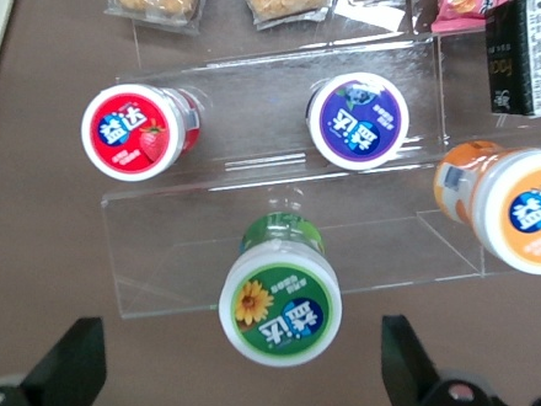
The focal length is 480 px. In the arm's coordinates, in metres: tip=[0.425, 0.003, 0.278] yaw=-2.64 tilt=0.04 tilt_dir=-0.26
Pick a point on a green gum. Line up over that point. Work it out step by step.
Green gum: at (282, 303)
Going straight down, the gripper lands at: (258, 268)
Gap right in the picture ≈ 0.010 m
Gap up in the picture ≈ -0.017 m
Picture right, in the arm's axes = (cos(yaw), sin(yaw)) = (cos(-2.64), sin(-2.64)) = (-0.877, -0.481)
Picture up, in the arm's axes = (-sin(yaw), cos(yaw)) = (0.481, -0.877)
Move = gap right · picture right + gap up · picture up = 0.010 · (-0.877, -0.481) + (-0.017) · (0.481, -0.877) = (-0.017, 0.010) m
New position = tip + move = (0.425, 0.003) + (-0.017, 0.010) = (0.408, 0.013) m
Distance to move = √((-0.017)² + 0.010²) = 0.01972 m
Already lined up (within 0.02 m)? 0.01972 < 0.02, so yes
